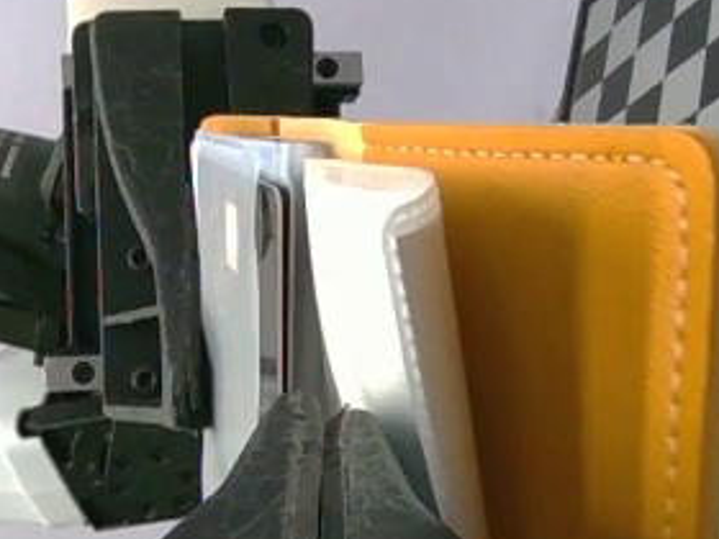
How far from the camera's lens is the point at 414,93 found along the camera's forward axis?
811 millimetres

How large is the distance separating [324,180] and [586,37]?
59.6cm

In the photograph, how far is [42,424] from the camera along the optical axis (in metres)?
0.393

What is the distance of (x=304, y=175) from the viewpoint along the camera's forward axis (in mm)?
138

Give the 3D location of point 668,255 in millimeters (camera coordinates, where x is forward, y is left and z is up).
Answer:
(112, -31, 1)

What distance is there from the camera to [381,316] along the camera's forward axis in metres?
0.120

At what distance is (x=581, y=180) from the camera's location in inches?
4.58

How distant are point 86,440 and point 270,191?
0.838ft

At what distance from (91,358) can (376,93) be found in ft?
1.795

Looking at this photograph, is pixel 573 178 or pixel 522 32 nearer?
pixel 573 178

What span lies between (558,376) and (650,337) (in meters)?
0.011

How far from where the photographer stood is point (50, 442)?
0.395 m

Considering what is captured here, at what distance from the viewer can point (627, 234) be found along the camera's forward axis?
0.114 meters

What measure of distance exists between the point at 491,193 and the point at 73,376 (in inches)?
7.46

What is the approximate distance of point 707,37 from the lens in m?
0.536

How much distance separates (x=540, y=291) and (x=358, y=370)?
23 mm

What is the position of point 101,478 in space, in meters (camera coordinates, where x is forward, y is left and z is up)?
(0.399, 0.094, -0.076)

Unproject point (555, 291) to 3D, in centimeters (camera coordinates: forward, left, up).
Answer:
(11.9, -2.1, -0.2)

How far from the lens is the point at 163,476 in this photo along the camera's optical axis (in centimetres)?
39.3
